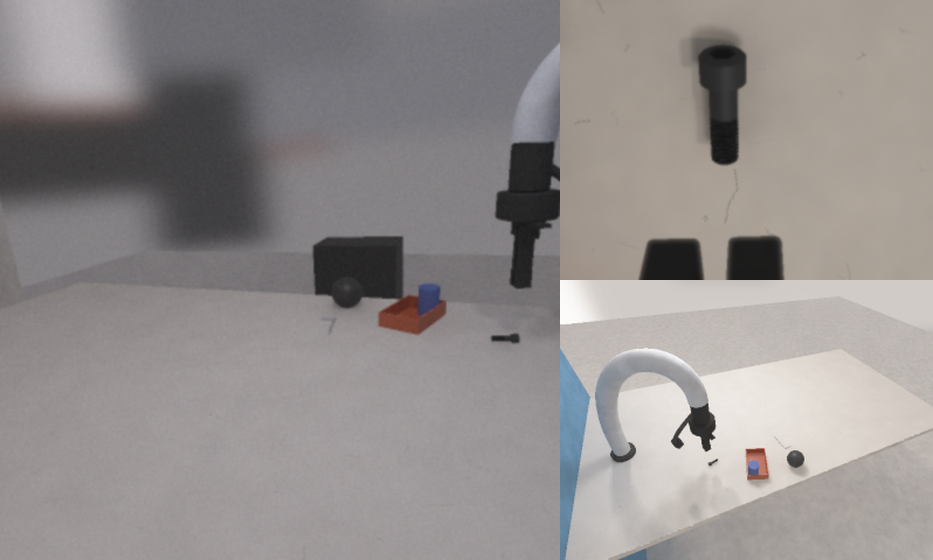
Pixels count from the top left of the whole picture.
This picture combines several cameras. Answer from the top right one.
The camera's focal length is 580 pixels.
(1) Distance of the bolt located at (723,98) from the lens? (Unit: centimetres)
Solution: 19 centimetres
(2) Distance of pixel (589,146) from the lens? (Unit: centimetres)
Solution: 21 centimetres
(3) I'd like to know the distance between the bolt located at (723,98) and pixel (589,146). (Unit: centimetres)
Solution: 6 centimetres
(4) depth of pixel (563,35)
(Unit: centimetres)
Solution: 19 centimetres
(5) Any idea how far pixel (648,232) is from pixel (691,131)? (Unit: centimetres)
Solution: 5 centimetres
